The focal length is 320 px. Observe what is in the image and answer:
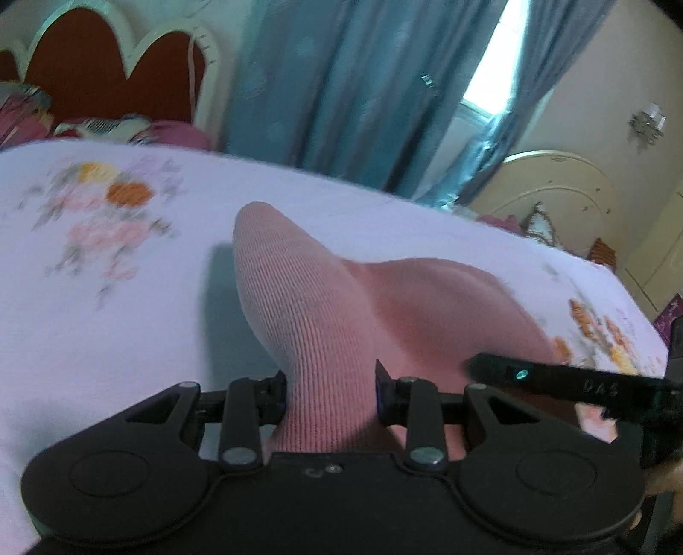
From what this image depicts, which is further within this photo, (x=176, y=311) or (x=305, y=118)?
(x=305, y=118)

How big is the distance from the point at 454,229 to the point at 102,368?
0.53 m

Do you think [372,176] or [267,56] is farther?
[372,176]

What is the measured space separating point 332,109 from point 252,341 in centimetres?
113.8

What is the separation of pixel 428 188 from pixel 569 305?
3.536 feet

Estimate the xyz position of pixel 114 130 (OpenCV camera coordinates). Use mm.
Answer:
(-797, -576, 841)

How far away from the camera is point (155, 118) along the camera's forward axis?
100.6cm

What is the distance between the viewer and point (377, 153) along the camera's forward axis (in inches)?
49.14

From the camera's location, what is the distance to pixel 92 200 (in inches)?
10.42

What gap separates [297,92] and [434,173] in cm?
75.1

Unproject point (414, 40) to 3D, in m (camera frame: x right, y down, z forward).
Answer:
(0.305, -0.953, 0.910)

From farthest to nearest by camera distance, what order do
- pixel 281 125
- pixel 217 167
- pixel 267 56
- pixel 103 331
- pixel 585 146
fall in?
pixel 585 146 → pixel 281 125 → pixel 267 56 → pixel 217 167 → pixel 103 331

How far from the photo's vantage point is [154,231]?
0.27 meters

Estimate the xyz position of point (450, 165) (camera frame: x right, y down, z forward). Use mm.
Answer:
(562, -599, 1385)

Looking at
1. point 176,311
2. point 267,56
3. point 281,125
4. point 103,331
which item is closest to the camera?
point 103,331

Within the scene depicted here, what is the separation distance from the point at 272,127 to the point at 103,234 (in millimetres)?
1042

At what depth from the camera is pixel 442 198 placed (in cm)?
138.0

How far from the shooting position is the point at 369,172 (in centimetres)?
129.8

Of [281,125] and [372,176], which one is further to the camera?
[372,176]

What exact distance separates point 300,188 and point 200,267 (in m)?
0.22

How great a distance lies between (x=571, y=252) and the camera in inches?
69.34

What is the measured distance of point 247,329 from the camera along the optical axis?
0.766 feet

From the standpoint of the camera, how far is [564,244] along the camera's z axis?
170.5cm
